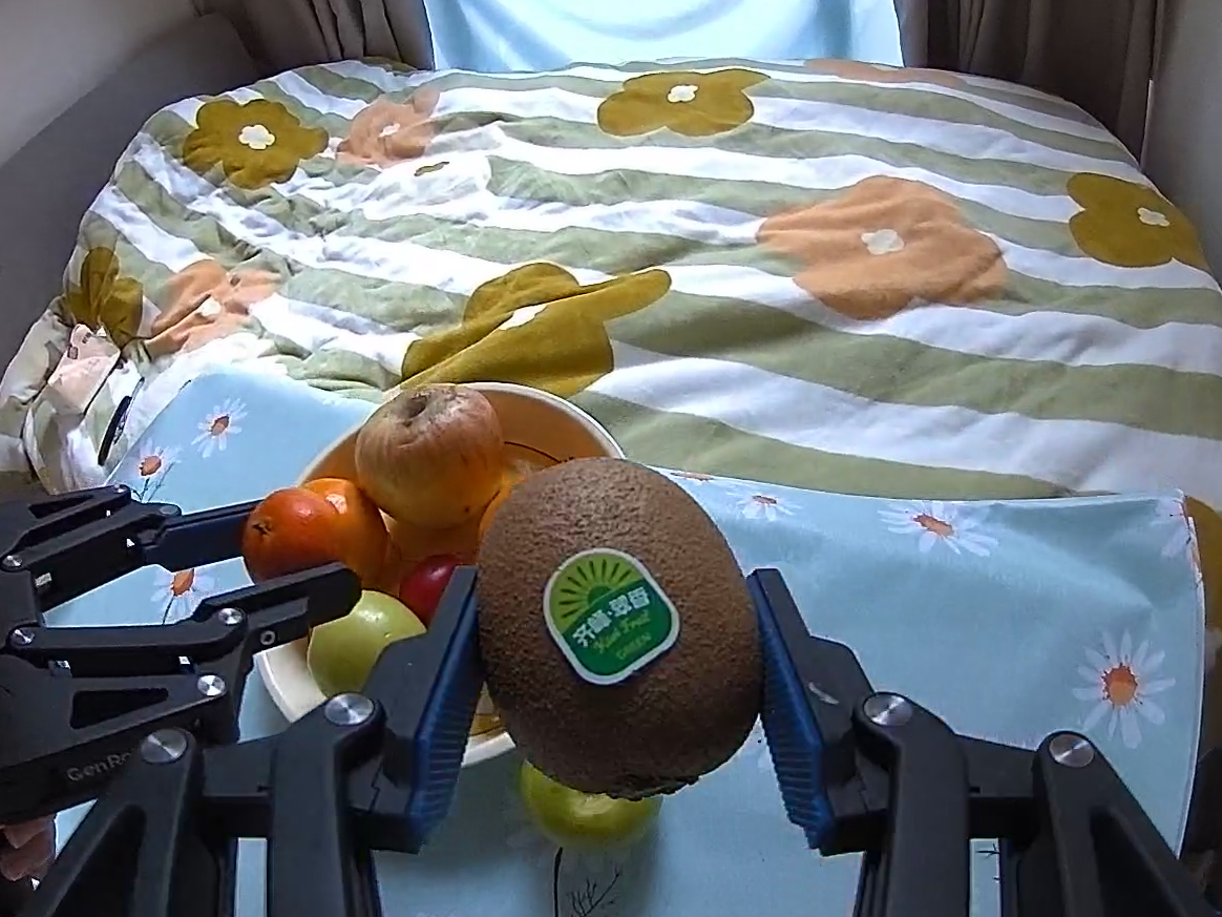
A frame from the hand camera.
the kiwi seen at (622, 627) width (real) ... 45 mm
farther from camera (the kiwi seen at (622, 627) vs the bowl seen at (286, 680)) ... the bowl
